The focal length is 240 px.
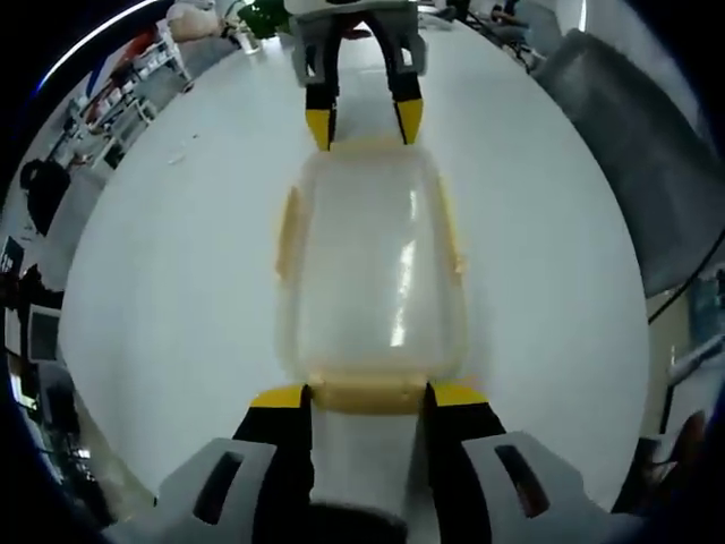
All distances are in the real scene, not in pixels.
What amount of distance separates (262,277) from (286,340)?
1.93 inches

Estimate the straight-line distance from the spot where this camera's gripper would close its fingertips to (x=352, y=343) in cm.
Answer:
1.6

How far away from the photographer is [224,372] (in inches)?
5.33

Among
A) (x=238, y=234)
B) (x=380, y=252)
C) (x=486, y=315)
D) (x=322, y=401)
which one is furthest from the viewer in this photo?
(x=238, y=234)

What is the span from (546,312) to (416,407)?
4.09 inches

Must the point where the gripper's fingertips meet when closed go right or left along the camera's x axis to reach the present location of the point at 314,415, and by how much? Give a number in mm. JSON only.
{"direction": "left", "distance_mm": 29}

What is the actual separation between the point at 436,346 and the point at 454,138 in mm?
182

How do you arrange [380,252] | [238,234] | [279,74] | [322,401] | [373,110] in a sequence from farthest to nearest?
[279,74], [373,110], [238,234], [380,252], [322,401]

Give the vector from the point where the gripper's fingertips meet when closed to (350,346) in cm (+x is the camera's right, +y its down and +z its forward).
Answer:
(-0.8, -0.8, 1.0)

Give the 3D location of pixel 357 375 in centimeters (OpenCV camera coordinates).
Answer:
(-0.7, 5.8, 12.8)

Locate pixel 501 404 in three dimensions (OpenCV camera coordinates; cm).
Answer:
(7.8, 7.7, 11.1)

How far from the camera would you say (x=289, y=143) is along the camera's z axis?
212 millimetres

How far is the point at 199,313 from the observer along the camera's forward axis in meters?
0.154

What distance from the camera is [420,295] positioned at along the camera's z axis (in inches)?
5.54

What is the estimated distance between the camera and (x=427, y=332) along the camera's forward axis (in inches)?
5.21

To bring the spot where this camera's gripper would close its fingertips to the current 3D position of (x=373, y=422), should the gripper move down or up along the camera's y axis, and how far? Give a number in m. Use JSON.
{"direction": "down", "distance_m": 0.034}

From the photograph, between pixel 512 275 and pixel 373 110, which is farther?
pixel 373 110

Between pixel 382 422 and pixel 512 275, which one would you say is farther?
pixel 512 275

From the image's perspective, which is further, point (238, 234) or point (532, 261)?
point (238, 234)

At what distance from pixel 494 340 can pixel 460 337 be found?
2.2 cm

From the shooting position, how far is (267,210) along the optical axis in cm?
18.0

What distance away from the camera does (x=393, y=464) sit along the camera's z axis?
4.16 inches

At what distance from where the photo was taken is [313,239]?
16.2 cm

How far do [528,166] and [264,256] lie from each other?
24.0 centimetres

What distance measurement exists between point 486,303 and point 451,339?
32mm

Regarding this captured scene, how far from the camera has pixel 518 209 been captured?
0.510ft

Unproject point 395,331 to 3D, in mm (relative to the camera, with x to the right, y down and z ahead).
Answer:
(15, 34, 135)
